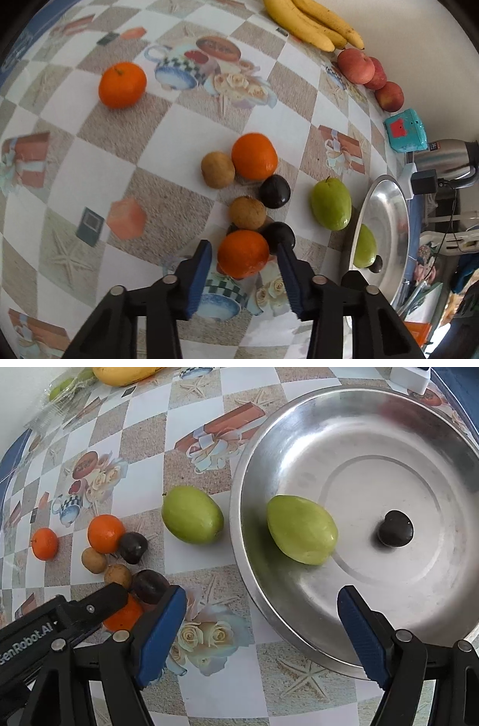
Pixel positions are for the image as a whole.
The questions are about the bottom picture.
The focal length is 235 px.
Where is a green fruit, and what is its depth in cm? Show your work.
Pixel: (193, 514)
Edge pixels: (172, 534), (211, 497)
Apparent span = sqrt((211 - 172)^2 + (534 - 497)^2) = 54 px
Real span: about 3.8 cm
Distance = focal length * real span / apparent span = 235 * 3.8 / 54 = 16.5 cm
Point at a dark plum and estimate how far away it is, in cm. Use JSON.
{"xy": [395, 528], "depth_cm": 14.3}
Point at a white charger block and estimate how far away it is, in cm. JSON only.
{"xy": [412, 369], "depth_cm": 18.2}
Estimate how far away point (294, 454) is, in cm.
18.6
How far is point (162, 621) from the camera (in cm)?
8.0
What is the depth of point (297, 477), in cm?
18.3
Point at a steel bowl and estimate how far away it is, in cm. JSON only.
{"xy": [453, 600], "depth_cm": 13.2}
